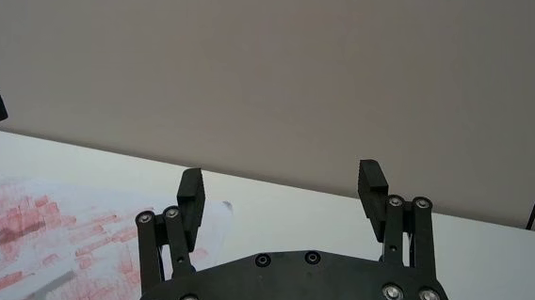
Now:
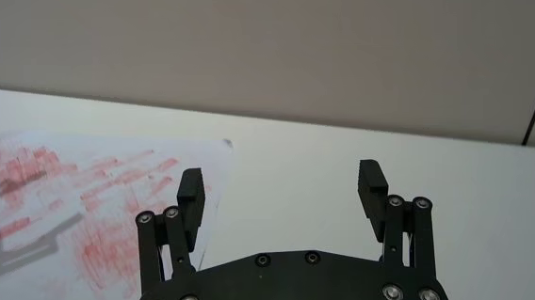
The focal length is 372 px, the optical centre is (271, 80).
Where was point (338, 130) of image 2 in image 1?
[338, 199]
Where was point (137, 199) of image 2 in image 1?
[132, 260]
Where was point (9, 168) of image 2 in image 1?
[10, 217]
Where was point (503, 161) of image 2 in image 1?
[506, 246]
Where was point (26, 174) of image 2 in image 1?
[25, 224]
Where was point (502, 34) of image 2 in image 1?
[502, 118]
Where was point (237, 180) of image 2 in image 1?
[234, 246]
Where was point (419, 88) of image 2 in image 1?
[420, 164]
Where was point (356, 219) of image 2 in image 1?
hidden
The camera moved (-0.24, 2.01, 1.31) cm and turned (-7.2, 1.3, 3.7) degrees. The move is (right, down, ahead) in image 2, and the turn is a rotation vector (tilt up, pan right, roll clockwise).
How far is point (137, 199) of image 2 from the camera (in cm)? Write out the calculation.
In image 1: (132, 260)
Lens distortion: small
Corrected for the turn = (132, 260) rotated by (7.2, -1.3, -3.7) degrees = (140, 215)
Disparity in y = 215 - 199 = 16 px
Pixels from centre = 215 - 80 = 135 px
Depth = (focal length * move down - pixels from centre * move ahead) / disparity = (372 * 2.01 - 135 * 1.31) / 16 = (747.72 - 176.85) / 16 = 570.87 / 16 = 35.7 cm
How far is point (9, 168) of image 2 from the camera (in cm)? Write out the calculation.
In image 1: (10, 217)
Lens distortion: small
Corrected for the turn = (10, 217) rotated by (7.2, -1.3, -3.7) degrees = (16, 184)
Disparity in y = 184 - 168 = 16 px
Pixels from centre = 184 - 80 = 104 px
Depth = (focal length * move down - pixels from centre * move ahead) / disparity = (372 * 2.01 - 104 * 1.31) / 16 = (747.72 - 136.24) / 16 = 611.48 / 16 = 38.2 cm
